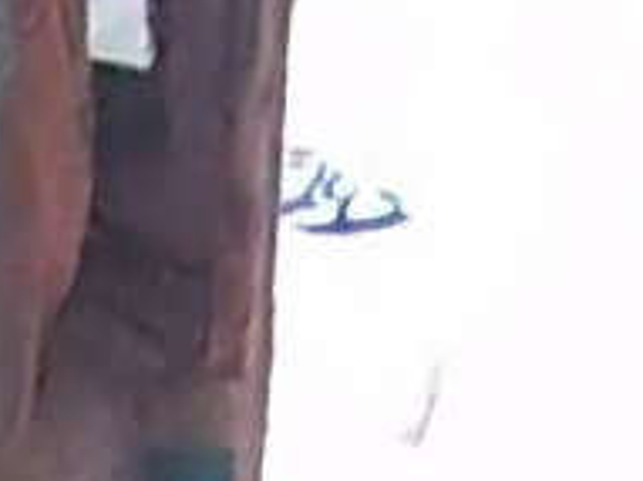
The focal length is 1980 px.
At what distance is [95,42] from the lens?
161.8 cm

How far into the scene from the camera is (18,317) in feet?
5.376

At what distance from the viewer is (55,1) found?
4.897 feet

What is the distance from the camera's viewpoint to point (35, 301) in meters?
1.622

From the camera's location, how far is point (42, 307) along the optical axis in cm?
162.6

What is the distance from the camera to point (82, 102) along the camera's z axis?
1583 mm

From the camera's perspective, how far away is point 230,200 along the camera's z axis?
1.668 m

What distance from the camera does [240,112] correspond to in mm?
1623

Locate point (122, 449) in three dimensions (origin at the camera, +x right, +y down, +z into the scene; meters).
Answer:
(-0.183, 0.191, 1.808)

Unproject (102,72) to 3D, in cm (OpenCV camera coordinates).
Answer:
(-17.9, -13.7, 162.8)

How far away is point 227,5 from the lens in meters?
1.561
